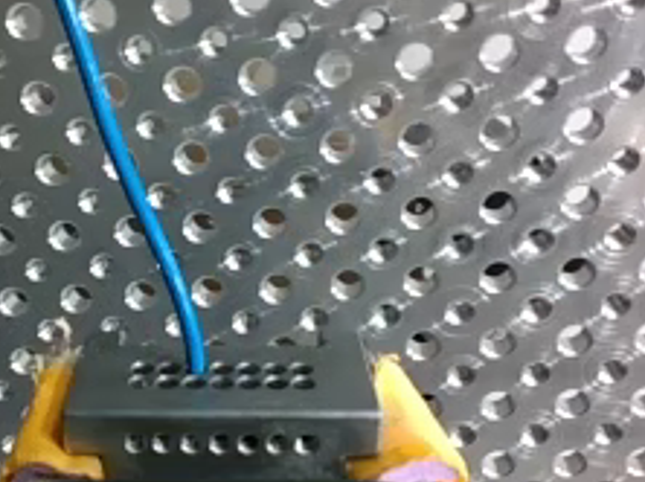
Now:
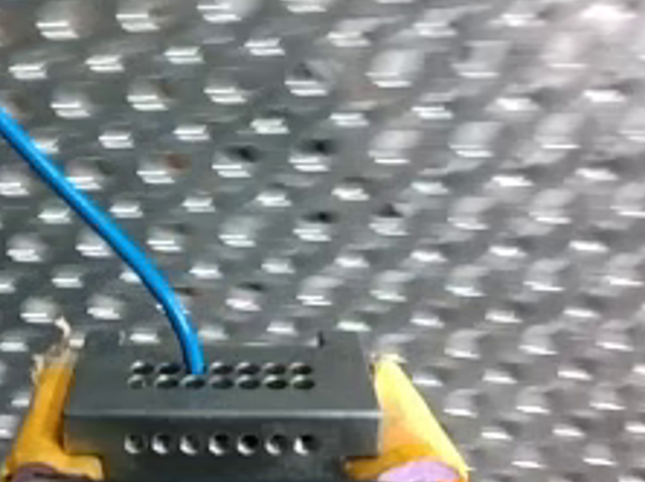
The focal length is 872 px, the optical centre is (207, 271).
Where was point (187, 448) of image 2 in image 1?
moved
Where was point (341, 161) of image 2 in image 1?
out of view
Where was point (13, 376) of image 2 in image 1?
hidden
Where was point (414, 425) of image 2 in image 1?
on the gripper
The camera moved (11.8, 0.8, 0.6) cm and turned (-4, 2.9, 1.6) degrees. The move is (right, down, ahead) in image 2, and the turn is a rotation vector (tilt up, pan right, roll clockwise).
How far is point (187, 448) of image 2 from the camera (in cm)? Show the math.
In image 1: it moved, so can't triangulate
Depth ≈ 11.7 cm
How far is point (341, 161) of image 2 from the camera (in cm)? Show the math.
In image 1: out of view, so can't triangulate
Depth ≈ 22.5 cm
